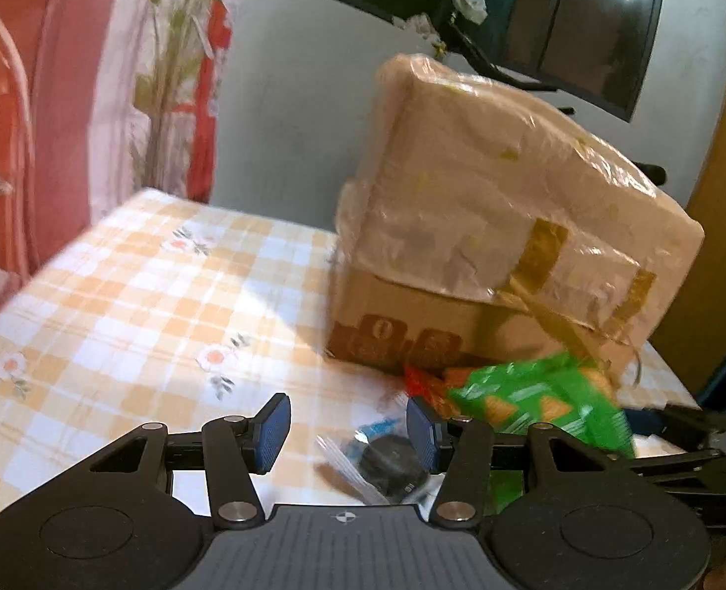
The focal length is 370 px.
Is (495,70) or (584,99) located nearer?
(495,70)

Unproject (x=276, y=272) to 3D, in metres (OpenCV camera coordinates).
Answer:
(-0.087, -0.023, 0.367)

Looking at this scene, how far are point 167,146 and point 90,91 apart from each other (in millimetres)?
236

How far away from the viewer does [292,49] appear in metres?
0.96

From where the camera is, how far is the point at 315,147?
1.27m

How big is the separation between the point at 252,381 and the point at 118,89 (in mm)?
405

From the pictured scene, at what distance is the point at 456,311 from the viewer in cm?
25.6

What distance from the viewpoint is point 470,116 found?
18.4 cm

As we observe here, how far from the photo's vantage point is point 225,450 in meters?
0.08

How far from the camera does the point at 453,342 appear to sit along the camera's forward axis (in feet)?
0.89

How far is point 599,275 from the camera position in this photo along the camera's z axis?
235 millimetres

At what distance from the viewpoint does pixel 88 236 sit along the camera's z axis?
1.070 ft

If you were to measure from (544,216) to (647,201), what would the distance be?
0.09m

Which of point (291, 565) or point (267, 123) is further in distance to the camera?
point (267, 123)

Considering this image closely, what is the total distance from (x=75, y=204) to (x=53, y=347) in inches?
9.24

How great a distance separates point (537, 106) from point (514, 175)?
0.151 feet

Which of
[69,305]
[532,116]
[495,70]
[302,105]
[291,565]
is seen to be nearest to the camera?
[291,565]

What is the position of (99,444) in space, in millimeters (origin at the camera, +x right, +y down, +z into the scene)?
(-152, 85, 162)

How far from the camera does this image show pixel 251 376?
0.25 metres

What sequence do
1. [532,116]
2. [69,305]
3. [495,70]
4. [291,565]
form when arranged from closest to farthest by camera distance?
[291,565] → [532,116] → [69,305] → [495,70]

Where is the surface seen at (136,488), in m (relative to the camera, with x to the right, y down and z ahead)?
(-0.045, 0.038, 0.056)

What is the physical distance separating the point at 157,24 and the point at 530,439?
1.893 ft

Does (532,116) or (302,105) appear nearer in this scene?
(532,116)
